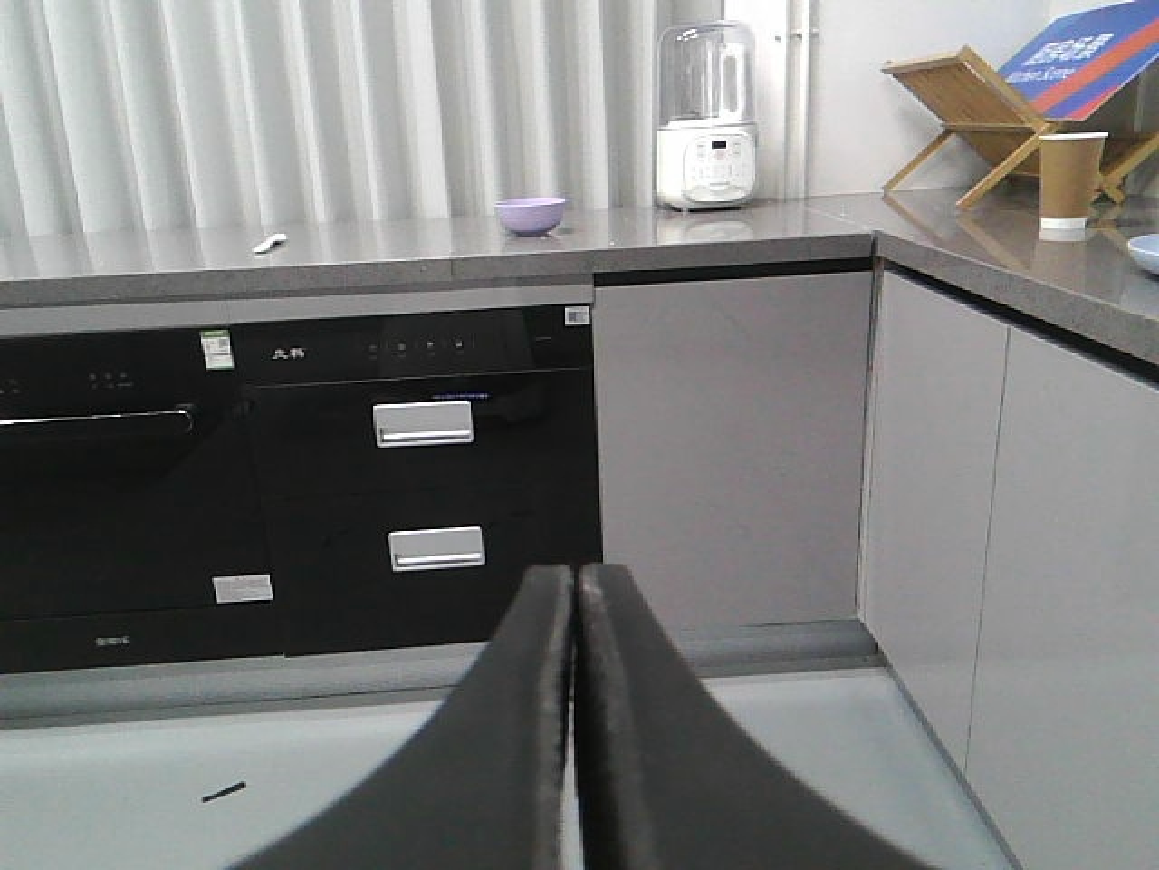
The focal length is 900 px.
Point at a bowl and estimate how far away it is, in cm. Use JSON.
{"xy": [529, 216], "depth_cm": 156.8}
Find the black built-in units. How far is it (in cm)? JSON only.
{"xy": [419, 472], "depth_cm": 154.2}
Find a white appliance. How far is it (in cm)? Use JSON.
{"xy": [705, 118], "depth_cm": 184.8}
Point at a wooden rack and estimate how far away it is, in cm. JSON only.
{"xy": [969, 100], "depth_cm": 165.7}
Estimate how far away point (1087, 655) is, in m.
0.921
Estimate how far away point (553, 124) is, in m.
1.955
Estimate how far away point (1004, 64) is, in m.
1.953
